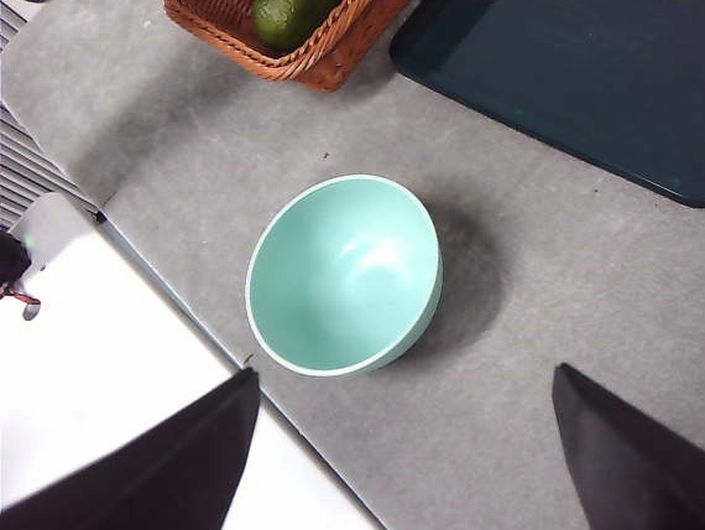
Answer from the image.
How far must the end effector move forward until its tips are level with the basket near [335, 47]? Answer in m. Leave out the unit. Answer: 0.319
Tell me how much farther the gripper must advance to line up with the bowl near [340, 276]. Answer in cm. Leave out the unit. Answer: 23.8
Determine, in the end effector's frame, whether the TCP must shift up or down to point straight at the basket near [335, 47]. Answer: up
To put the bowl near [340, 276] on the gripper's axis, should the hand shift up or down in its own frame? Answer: down
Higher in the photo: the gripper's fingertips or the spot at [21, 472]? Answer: the gripper's fingertips
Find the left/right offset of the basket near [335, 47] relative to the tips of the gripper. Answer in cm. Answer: left by 5.0
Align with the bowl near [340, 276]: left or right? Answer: left
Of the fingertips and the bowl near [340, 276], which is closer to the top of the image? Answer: the bowl near [340, 276]
